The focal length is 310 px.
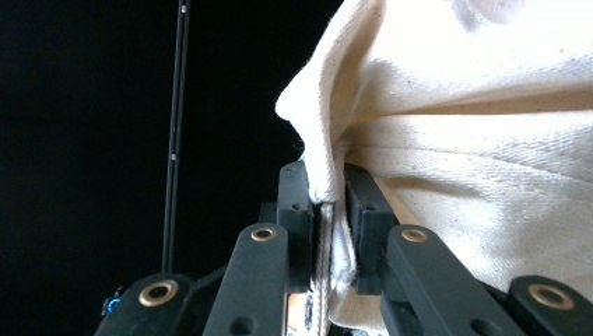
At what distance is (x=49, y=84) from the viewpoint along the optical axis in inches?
40.03

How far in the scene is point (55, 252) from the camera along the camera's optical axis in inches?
44.15

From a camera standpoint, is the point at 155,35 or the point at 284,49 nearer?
the point at 155,35

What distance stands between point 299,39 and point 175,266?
3.611ft

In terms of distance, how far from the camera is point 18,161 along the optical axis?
1.024 meters

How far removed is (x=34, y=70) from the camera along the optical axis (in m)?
0.995

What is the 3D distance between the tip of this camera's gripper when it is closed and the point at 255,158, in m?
1.228

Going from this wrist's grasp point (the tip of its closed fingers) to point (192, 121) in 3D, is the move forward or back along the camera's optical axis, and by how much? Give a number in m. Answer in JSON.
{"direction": "forward", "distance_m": 1.089}

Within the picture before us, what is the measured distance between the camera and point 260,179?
135.4 cm

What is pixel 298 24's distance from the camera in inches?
50.63

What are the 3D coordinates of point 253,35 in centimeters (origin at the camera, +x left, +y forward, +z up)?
(17.1, 122.8, 53.4)

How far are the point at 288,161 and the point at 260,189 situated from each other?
0.178 meters

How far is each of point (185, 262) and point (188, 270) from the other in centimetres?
4.3

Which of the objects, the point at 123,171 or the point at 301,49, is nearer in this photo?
the point at 123,171

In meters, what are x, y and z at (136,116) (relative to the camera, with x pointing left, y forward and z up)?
(0.595, 1.128, 0.189)

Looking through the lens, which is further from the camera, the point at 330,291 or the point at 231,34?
the point at 231,34

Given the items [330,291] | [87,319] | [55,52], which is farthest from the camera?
[87,319]

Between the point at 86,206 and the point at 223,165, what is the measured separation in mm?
525

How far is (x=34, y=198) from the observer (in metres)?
1.060

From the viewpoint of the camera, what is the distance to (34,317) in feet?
3.731

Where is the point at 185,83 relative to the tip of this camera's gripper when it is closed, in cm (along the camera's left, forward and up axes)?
(43.4, 105.2, 33.0)

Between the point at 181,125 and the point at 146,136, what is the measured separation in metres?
0.134

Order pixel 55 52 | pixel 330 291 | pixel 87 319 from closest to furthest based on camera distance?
pixel 330 291, pixel 55 52, pixel 87 319

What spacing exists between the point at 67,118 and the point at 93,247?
0.493m

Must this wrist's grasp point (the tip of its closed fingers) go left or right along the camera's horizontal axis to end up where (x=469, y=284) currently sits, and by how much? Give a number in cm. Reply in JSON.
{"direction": "right", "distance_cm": 2.4}

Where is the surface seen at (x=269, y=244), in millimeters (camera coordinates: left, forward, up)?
(6, 71, -18)

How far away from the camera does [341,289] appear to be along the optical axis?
0.084 m
